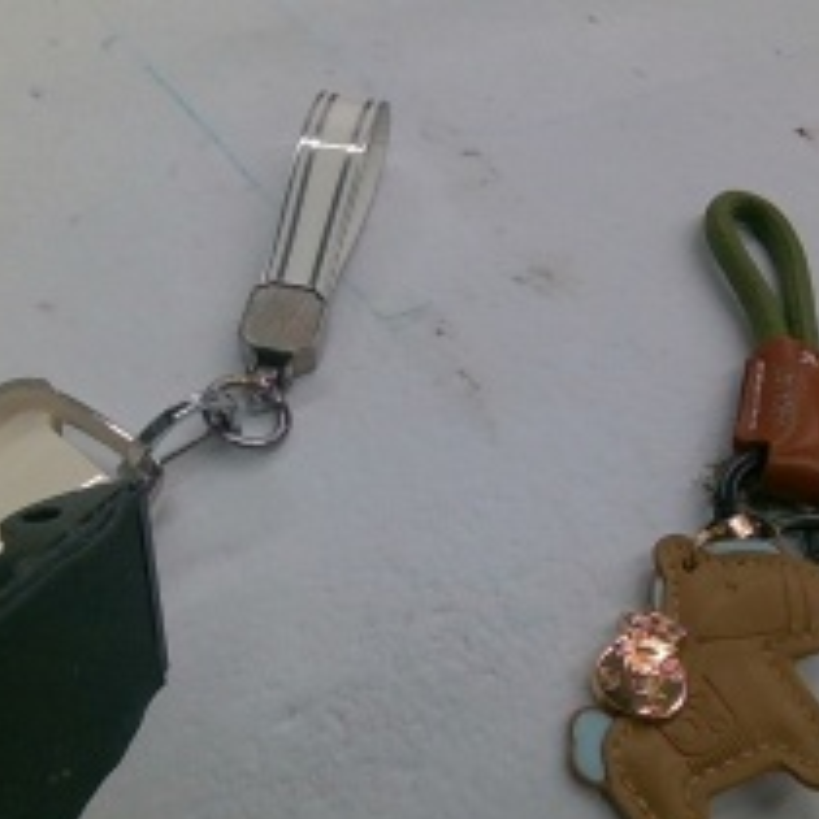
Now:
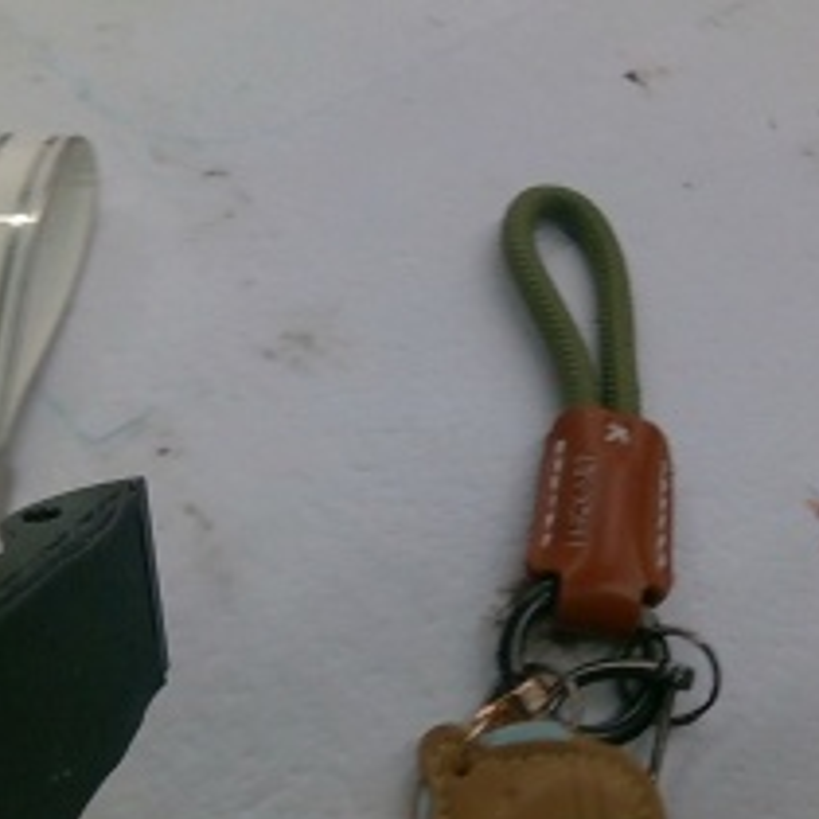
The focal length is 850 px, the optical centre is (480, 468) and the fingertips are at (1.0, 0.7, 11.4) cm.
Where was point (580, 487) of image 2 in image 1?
[781, 388]
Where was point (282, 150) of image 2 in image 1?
[523, 144]
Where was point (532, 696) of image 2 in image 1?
[743, 527]
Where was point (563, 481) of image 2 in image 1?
[765, 387]
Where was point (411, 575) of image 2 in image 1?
[636, 444]
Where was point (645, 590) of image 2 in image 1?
out of view
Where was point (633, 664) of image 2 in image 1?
out of view
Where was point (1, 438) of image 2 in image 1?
[328, 298]
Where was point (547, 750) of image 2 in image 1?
[760, 559]
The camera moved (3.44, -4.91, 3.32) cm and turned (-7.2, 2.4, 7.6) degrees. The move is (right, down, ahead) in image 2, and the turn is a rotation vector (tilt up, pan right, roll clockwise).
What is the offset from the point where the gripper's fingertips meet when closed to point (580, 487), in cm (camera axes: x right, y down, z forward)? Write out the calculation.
In image 1: (781, 388)
Lens distortion: small
Without the rotation = (781, 388) rotated by (7.2, -2.4, -7.6) degrees = (728, 243)
Disparity in y = 243 - 487 = -244 px
Pixels from centre = 243 - 468 = -225 px
Depth = (focal length * move down - pixels from centre * move ahead) / disparity = (850 * (-4.91) - (-225) * 3.32) / (-244) = (-4173.5 - (-747)) / (-244) = -3426.5 / (-244) = 14.0 cm
Right of the camera = (x - centre x) * depth / focal length = (580 - 480) * 14.0 / 850 = 1.6 cm
Down from the camera = (y - centre y) * depth / focal length = (487 - 468) * 14.0 / 850 = 0.3 cm
Offset = (right, down, depth) - fingertips = (1.6, 0.3, 14.0) - (1.0, 0.7, 11.4) = (0.6, -0.4, 2.6) cm
If I closed now, would that point be between the fingertips? no
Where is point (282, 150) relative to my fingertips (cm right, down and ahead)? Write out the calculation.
In image 1: (523, 144)
Lens distortion: small
Without the rotation = (523, 144) rotated by (7.2, -2.4, -7.6) degrees = (436, 14)
Disparity in x = 436 - 282 = 154 px
Pixels from centre = 436 - 480 = -44 px
Depth = (focal length * move right - pixels from centre * move ahead) / disparity = (850 * 3.44 - (-44) * 3.32) / 154 = (2924 - (-146.08)) / 154 = 3070.08 / 154 = 19.9 cm
Right of the camera = (x - centre x) * depth / focal length = (282 - 480) * 19.9 / 850 = -4.6 cm
Down from the camera = (y - centre y) * depth / focal length = (150 - 468) * 19.9 / 850 = -7.4 cm
Offset = (right, down, depth) - fingertips = (-4.6, -7.4, 19.9) - (1.0, 0.7, 11.4) = (-5.6, -8.1, 8.5) cm
If I closed now, would that point be between the fingertips? no
